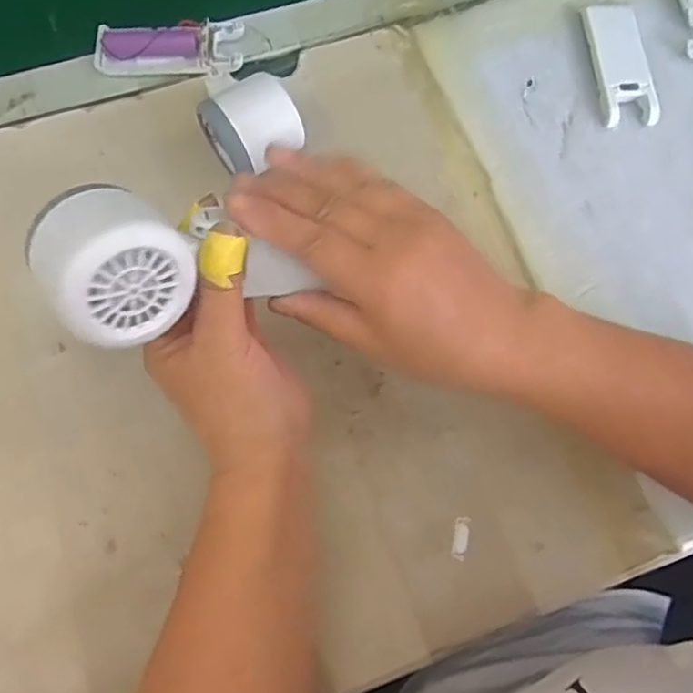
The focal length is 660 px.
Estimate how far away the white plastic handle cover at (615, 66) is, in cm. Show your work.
Endpoints: (619, 5), (644, 125)
True span ≈ 9.0 cm
Apparent span = √((644 - 619)² + (125 - 5)²) = 123 px
Depth = focal length · true span / apparent span = 660 · 9.0 / 123 = 48.3 cm
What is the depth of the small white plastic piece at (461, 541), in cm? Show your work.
Endpoints: (464, 516), (458, 559)
True span ≈ 2.5 cm
Apparent span = √((464 - 458)² + (559 - 516)²) = 43 px
Depth = focal length · true span / apparent span = 660 · 2.5 / 43 = 38.4 cm
